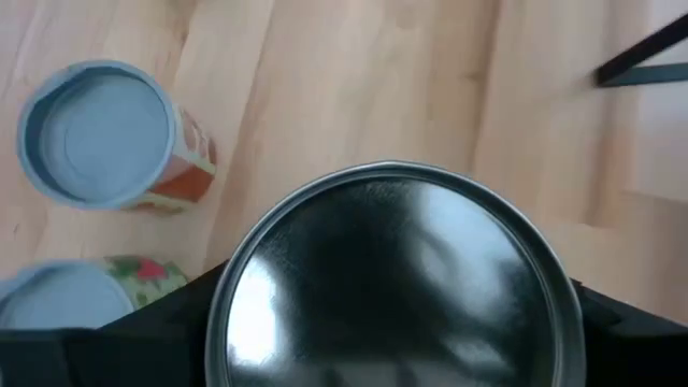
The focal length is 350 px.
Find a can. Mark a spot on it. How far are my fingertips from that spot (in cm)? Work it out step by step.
Where the fingertips would meet: pixel (374, 254), depth ≈ 10.9 cm
Can: pixel (118, 154), depth ≈ 14.3 cm
Forward = object depth - fingertip depth = 14.3 - 10.9 = 3.4 cm
Right of the fingertips ≈ -10.3 cm
Down from the fingertips ≈ -3.6 cm
Straight-line distance = sqrt(forward^2 + right^2 + down^2) = sqrt(3.4^2 + (-10.3)^2 + (-3.6)^2) = 11.4 cm
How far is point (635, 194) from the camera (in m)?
0.206
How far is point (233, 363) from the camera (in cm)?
6.5
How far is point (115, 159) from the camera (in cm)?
14.3
